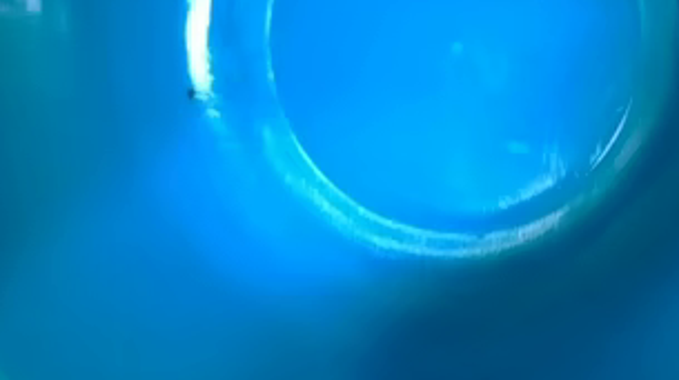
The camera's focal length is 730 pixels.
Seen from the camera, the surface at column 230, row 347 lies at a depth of 8 cm.
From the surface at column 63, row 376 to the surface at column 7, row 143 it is 2 cm.
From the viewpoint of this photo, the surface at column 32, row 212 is 7 cm away.
